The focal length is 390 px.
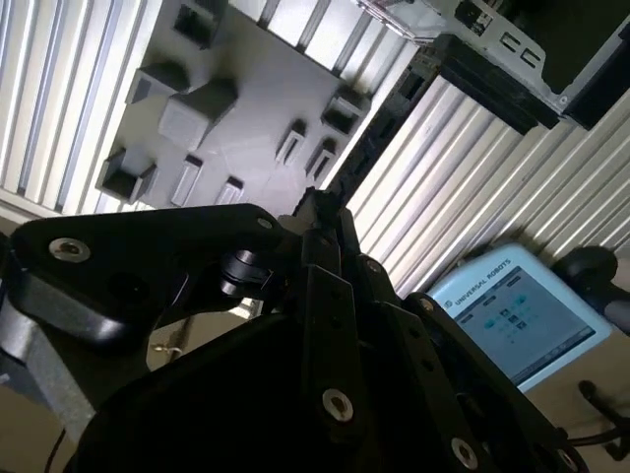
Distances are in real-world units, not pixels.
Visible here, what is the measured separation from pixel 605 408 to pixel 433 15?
7.076 ft

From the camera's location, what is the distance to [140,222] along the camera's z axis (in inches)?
3.39

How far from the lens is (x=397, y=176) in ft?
1.382

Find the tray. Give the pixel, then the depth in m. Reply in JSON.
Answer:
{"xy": [247, 129], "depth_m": 0.388}

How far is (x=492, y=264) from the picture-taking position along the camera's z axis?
438mm

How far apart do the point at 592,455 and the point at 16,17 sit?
270.8 centimetres

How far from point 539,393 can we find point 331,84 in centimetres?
194.7

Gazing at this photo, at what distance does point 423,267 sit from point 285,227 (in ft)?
1.260

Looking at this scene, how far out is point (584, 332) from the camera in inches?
19.26

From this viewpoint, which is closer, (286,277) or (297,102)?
(286,277)

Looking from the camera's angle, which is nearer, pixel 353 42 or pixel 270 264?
pixel 270 264

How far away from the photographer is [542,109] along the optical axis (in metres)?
0.238

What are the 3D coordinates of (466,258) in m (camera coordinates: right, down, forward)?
(0.181, 0.027, 0.462)

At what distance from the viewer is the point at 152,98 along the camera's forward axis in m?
0.372

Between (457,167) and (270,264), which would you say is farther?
(457,167)

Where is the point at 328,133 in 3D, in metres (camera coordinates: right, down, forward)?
(0.014, -0.103, 0.391)

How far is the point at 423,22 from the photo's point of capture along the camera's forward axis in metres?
0.240

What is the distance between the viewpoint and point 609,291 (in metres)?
0.442
